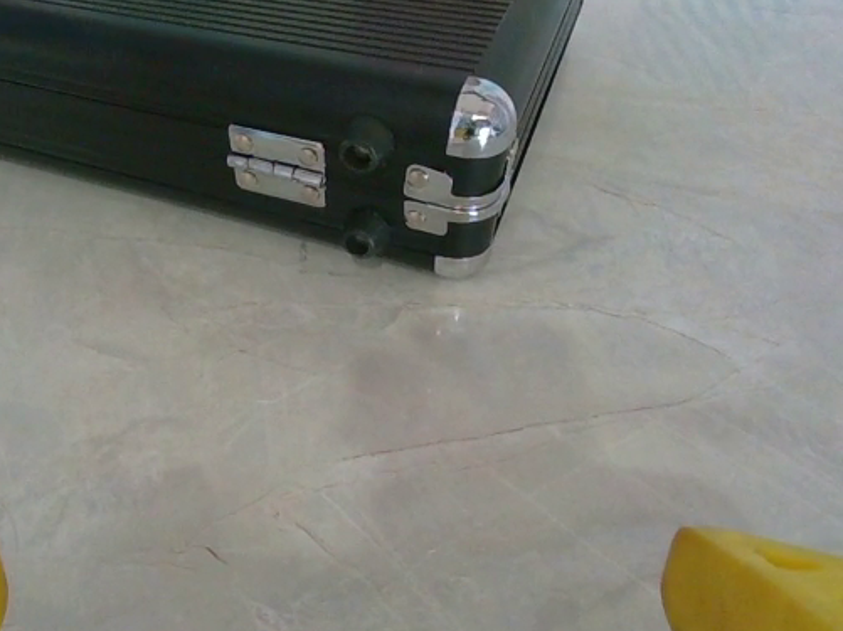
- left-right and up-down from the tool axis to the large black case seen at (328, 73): right by 1 millimetre, then up by 54 millimetres
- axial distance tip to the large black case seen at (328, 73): 124 millimetres
